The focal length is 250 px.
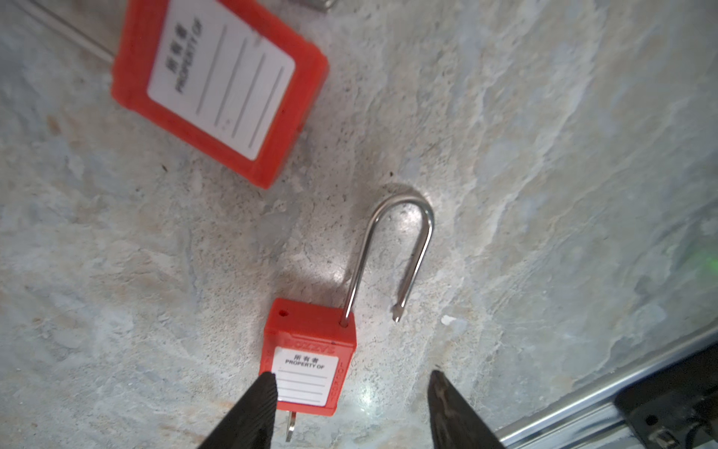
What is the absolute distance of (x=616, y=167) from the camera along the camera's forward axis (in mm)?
98

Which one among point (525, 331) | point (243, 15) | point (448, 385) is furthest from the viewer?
point (525, 331)

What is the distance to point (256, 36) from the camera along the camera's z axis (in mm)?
62

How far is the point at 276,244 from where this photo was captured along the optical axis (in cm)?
10.8

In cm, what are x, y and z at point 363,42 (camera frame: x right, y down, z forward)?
(0.5, -5.9, 7.9)

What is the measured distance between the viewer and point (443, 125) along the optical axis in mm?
90

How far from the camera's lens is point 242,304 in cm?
12.0

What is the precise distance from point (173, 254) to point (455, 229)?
12.1 cm

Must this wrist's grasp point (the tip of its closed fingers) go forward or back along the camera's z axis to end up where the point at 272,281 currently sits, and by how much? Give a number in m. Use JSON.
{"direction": "forward", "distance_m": 0.021}

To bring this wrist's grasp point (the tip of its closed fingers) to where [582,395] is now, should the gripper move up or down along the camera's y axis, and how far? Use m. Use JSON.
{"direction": "down", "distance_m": 0.037}

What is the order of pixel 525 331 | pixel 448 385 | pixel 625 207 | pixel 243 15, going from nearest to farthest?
pixel 243 15 → pixel 448 385 → pixel 625 207 → pixel 525 331

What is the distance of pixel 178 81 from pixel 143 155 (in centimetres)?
4.0

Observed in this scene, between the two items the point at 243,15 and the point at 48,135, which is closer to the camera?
the point at 243,15

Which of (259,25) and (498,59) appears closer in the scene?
(259,25)

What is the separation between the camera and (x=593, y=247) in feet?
0.370

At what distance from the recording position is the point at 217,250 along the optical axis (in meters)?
0.108

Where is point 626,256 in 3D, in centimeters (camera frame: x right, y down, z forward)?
(12.8, 0.6, 11.5)

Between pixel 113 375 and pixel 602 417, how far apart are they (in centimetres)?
29.6

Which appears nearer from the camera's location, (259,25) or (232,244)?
(259,25)

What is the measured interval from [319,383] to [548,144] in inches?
5.10

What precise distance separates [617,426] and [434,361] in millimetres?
143

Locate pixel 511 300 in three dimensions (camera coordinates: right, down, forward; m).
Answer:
(0.082, 0.027, 0.124)

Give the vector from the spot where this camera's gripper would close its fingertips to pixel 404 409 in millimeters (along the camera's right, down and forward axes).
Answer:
(37, 47, 62)

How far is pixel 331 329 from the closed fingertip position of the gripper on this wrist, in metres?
0.022

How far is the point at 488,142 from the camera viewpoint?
0.305ft

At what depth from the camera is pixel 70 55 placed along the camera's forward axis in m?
0.078

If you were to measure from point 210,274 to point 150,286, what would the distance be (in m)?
0.028
